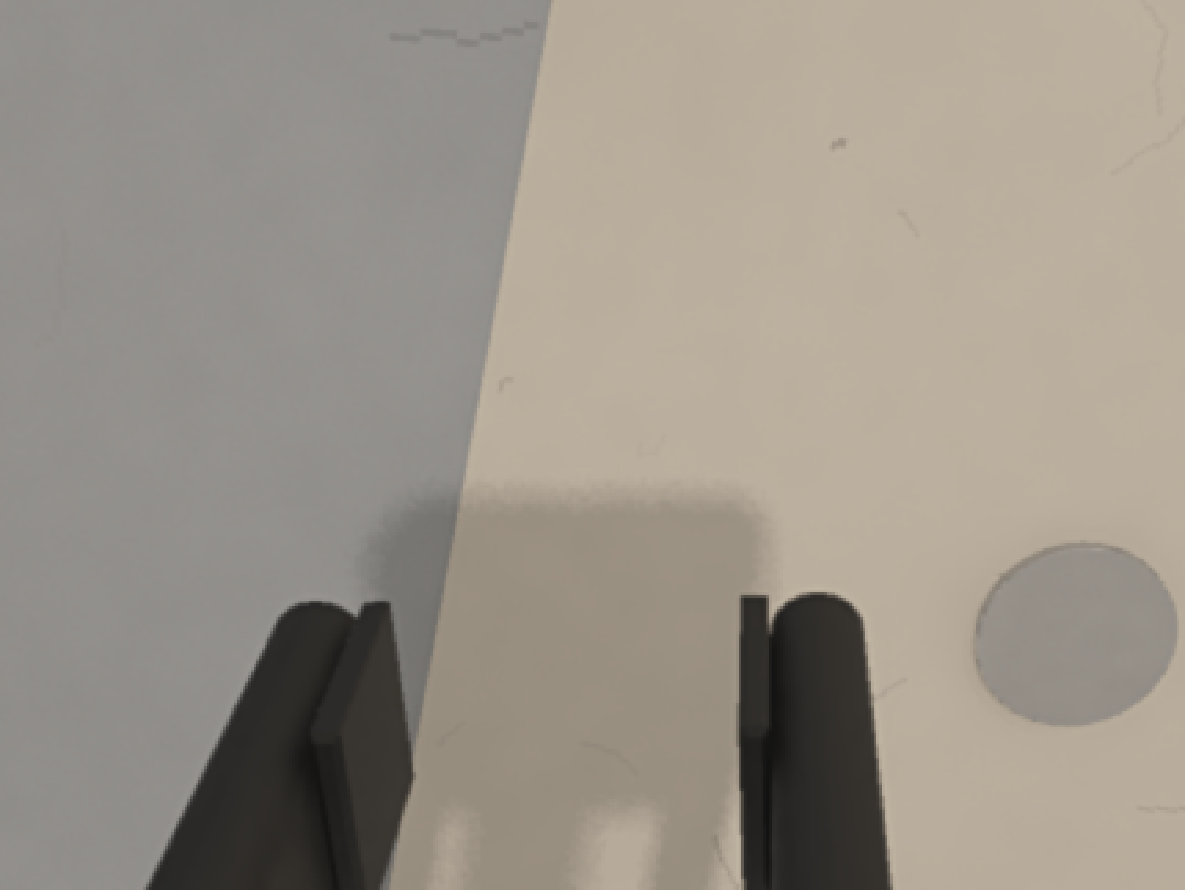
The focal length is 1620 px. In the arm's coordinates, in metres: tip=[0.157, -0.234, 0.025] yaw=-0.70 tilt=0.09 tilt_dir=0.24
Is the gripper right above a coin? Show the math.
Coin: pixel (1076, 635)
Spot straight below the gripper: (612, 328)
Error right in the picture: about 0.056 m
Error up in the picture: about -0.042 m
Picture right, in the arm's axes = (cos(yaw), sin(yaw)) = (cos(-0.70), sin(-0.70)) = (0.765, -0.644)
Picture up, in the arm's axes = (-sin(yaw), cos(yaw)) = (0.644, 0.765)
Move = error right * picture right + error up * picture up = 0.056 * (0.765, -0.644) + (-0.042) * (0.644, 0.765) = (0.016, -0.068) m
Target = tip + move = (0.157, -0.234) + (0.016, -0.068) = (0.173, -0.302) m
Length of the move = sqrt(0.016^2 + (-0.068)^2) = 0.070 m
Lined up (within 0.02 m)? 0.070 >= 0.02, so no
